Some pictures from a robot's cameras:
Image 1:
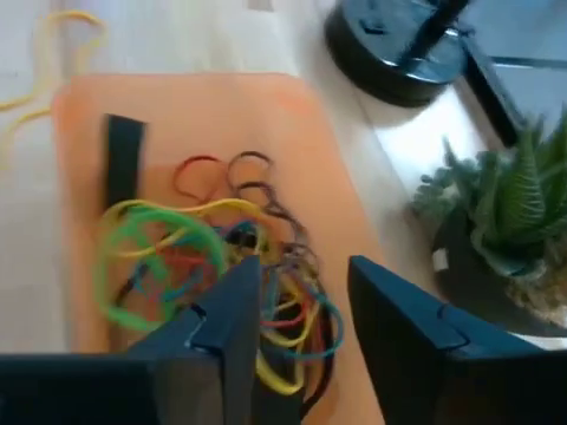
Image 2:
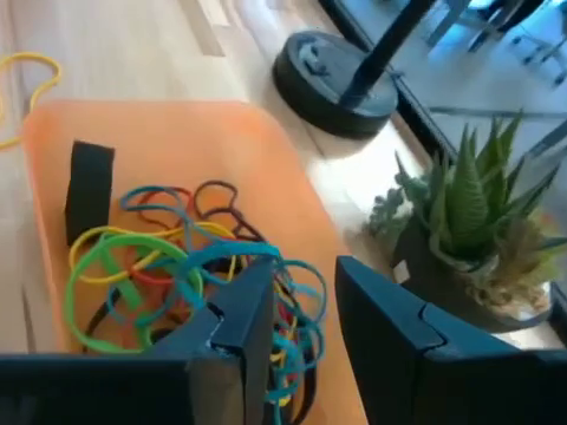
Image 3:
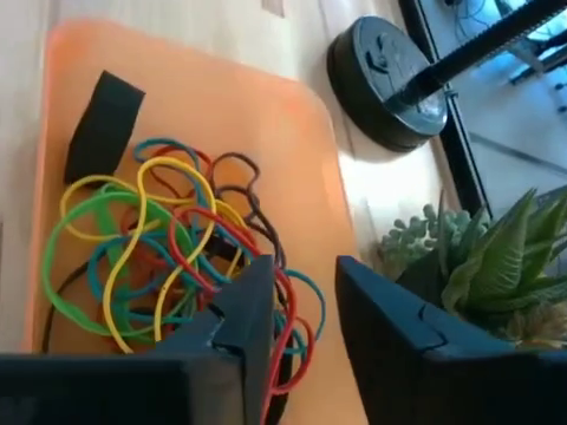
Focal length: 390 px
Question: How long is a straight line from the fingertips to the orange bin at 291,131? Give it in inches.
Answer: approximately 4.7 in

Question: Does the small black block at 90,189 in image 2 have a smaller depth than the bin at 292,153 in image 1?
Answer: yep

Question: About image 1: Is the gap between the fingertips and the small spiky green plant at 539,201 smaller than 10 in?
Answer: yep

